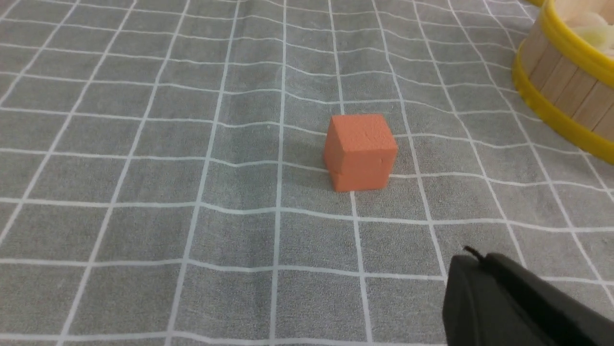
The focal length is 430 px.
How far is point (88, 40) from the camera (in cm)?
37.2
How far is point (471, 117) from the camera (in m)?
0.361
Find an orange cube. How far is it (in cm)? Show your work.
Pixel: (360, 152)
Edge pixels: (358, 114), (362, 190)
Size in the image = sqrt((362 - 358)^2 + (190 - 114)^2) = 76 px
Real size: about 4.9 cm
Distance from the camera = focal length * real size / size in the image = 430 * 4.9 / 76 = 27.7 cm
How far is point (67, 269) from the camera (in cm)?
21.7
